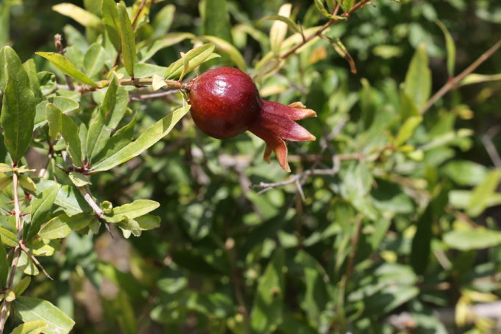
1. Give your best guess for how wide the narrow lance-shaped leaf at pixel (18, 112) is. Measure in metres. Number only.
0.016
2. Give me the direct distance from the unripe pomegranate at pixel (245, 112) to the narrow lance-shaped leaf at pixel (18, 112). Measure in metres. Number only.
0.109
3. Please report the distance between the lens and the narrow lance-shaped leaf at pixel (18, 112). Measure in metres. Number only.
0.392
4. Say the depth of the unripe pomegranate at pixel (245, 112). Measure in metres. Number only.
0.378
